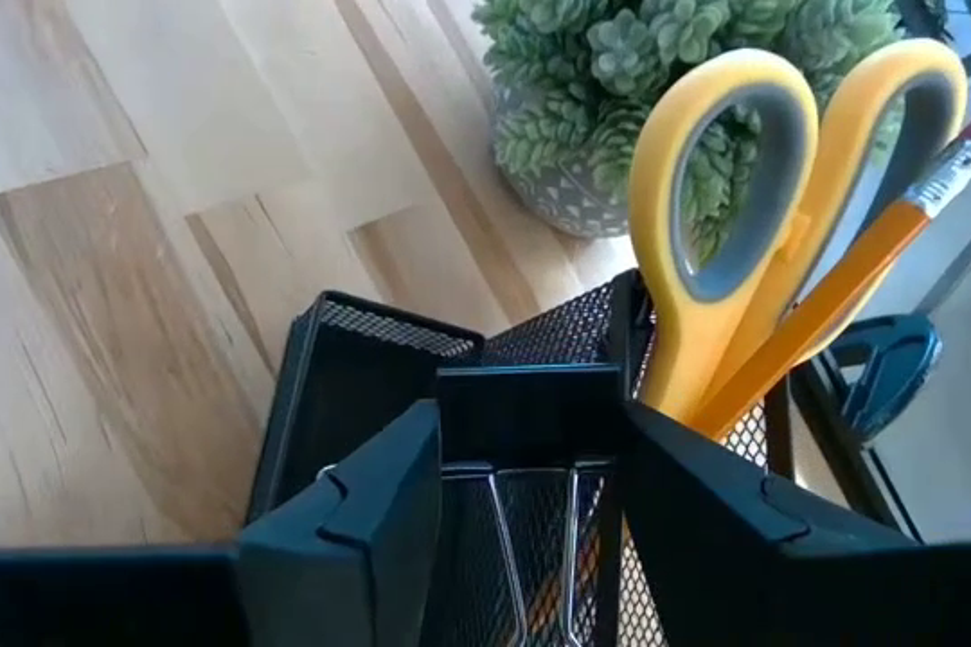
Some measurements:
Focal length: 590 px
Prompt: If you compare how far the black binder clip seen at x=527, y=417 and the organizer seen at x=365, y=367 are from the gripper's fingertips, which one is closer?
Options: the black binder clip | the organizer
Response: the black binder clip

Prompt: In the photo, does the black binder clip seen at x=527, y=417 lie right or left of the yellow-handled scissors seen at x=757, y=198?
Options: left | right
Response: left

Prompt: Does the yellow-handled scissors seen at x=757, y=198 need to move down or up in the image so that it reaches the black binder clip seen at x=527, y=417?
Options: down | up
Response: down

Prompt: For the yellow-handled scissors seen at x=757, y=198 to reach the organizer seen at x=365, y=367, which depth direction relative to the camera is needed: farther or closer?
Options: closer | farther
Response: farther

